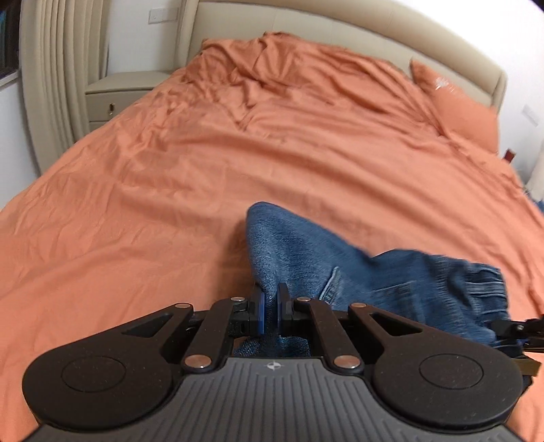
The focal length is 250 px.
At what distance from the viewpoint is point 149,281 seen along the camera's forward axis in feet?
0.68

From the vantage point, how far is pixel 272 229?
0.19 meters

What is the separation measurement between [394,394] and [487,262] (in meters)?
0.46

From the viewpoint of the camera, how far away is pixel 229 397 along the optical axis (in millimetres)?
47

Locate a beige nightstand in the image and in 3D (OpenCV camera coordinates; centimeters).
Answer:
(115, 98), at (-70.7, -58.0, 88.0)

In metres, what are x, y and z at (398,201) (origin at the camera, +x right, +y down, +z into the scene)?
(0.202, -0.041, 0.373)

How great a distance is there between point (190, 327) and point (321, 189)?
0.982 ft

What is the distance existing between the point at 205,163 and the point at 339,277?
238 millimetres

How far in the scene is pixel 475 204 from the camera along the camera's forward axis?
1.600 feet

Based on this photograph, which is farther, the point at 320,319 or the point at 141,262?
the point at 141,262

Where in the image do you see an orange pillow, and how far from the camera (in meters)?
(459, 112), 0.897 meters

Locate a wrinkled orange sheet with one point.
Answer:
[238,152]

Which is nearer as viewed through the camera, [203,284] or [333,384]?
[333,384]

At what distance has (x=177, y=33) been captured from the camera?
0.88 m

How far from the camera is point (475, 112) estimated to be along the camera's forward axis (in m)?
0.91

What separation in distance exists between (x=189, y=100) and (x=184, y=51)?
0.66 meters

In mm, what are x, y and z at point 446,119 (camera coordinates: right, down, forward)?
(815, -502, 912)

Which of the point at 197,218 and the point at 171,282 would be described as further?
the point at 197,218

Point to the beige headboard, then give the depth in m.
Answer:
(340,31), 0.894 m

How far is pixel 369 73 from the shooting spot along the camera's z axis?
2.526ft

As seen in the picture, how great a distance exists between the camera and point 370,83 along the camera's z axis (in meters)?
0.78
